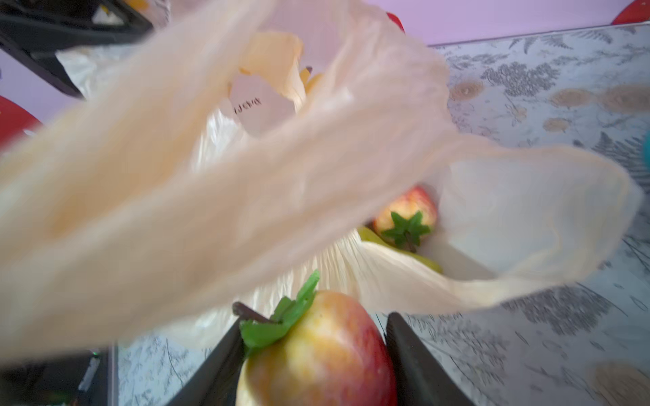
Which sits in front relative to the camera, point (508, 72) or point (471, 39)? Answer: point (508, 72)
how far away is point (530, 119) from the camera in this shot Answer: 9.9 inches
Estimate the distance from the camera to point (538, 65). Answer: 11.3 inches
20 inches — is point (522, 104) closer than that to the camera? Answer: yep
Can you tell how far point (79, 36) is from the camera? Answer: 5.0 inches
Estimate the distance from the camera to point (339, 369). Answer: 2.4 inches
how far point (538, 65) from point (471, 39) Answer: 6.4 inches
